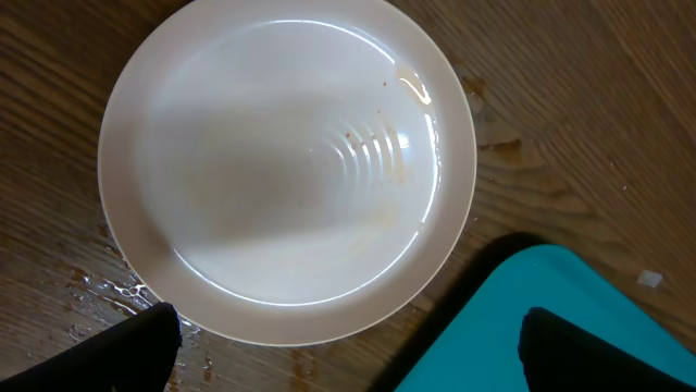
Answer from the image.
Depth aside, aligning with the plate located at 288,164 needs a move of 1.3 inches left and 0.1 inches up.
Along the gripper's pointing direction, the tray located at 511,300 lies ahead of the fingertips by 5.3 inches.
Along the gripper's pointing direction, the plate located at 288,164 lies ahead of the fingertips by 4.4 inches.
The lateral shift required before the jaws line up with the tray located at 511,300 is 4.8 inches right.
